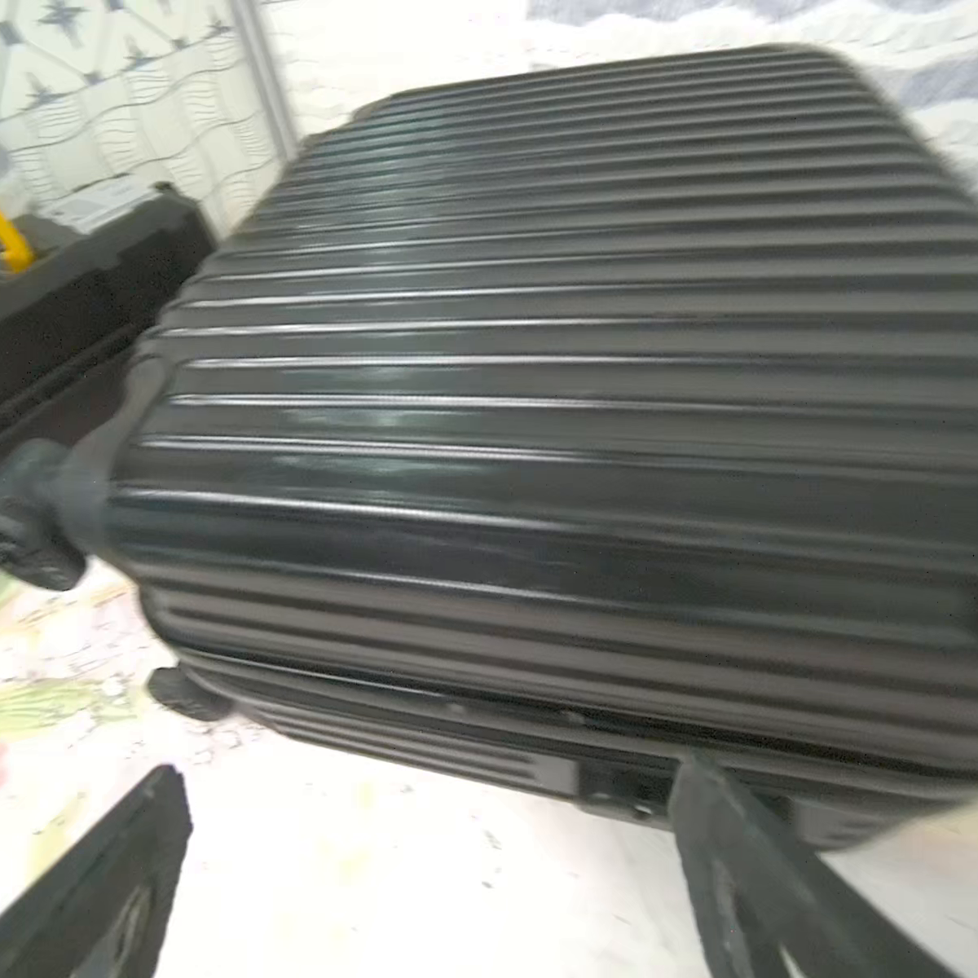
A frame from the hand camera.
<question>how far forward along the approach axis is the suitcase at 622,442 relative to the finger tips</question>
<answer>Around 7.4 cm forward.</answer>
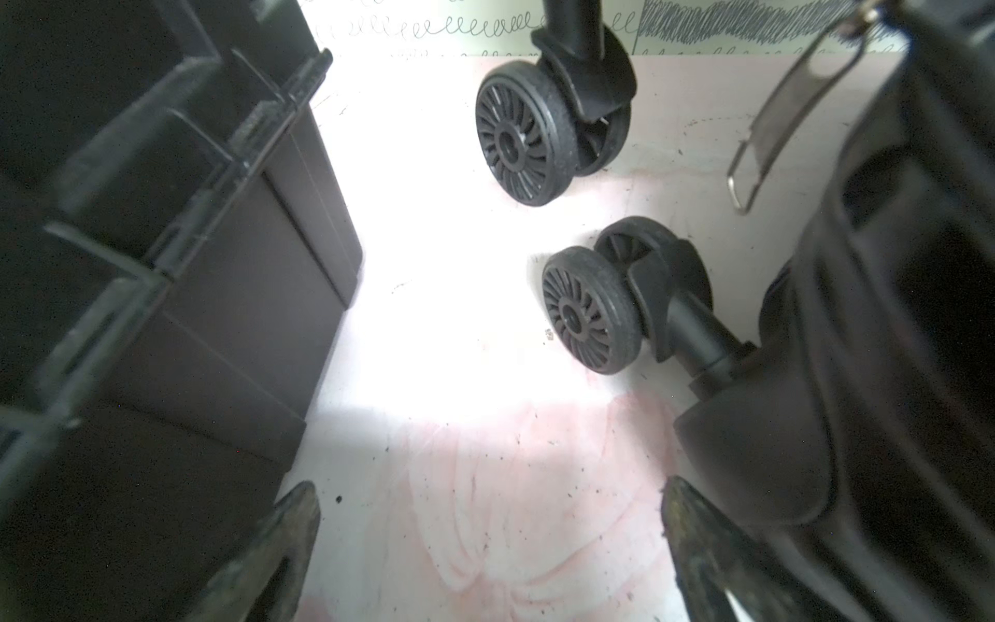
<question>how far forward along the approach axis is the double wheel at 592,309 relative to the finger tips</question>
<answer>Around 5.2 cm forward.</answer>
